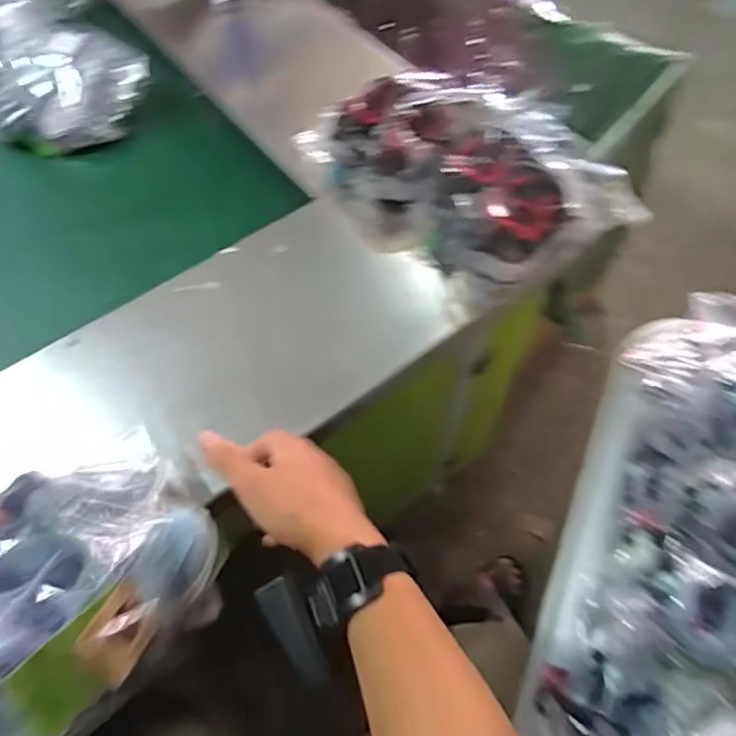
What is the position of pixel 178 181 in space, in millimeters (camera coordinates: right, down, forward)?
(-250, -246, 755)

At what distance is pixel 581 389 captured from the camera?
4.304ft

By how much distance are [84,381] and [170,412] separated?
9.5cm

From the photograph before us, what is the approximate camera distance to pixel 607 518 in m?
0.54

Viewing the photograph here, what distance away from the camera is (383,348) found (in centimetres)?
57.0

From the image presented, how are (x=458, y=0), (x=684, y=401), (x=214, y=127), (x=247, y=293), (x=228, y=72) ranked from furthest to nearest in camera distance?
(x=458, y=0), (x=228, y=72), (x=214, y=127), (x=247, y=293), (x=684, y=401)

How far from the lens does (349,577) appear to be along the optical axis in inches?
13.35

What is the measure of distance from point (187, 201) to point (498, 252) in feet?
1.39

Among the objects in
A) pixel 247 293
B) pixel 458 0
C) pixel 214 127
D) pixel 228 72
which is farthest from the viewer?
pixel 458 0

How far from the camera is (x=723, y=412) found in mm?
478

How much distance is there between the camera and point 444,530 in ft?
3.89

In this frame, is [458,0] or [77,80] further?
[458,0]

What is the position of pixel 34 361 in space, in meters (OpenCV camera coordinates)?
(-0.330, -0.007, 0.567)

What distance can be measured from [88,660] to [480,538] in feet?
3.11

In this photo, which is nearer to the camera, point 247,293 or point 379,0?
point 247,293

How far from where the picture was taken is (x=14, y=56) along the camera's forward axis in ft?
2.42

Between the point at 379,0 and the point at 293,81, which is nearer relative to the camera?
the point at 293,81

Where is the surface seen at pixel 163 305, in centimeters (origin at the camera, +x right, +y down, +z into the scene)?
(-21.7, -6.6, 60.7)

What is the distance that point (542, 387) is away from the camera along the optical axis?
52.52 inches

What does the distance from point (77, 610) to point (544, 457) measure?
1079 mm

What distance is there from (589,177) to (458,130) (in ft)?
0.50

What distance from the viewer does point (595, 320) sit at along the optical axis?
1.39 m

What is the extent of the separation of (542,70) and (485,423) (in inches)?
28.00
